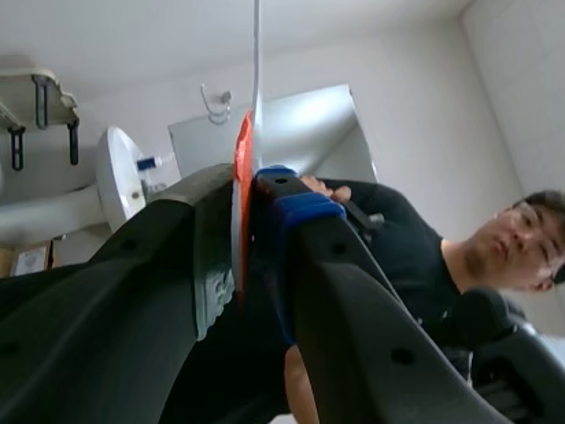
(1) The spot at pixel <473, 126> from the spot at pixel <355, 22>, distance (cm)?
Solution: 78 cm
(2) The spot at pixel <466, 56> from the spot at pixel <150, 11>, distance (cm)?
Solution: 158 cm
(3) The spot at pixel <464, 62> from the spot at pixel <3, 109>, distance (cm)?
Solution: 211 cm
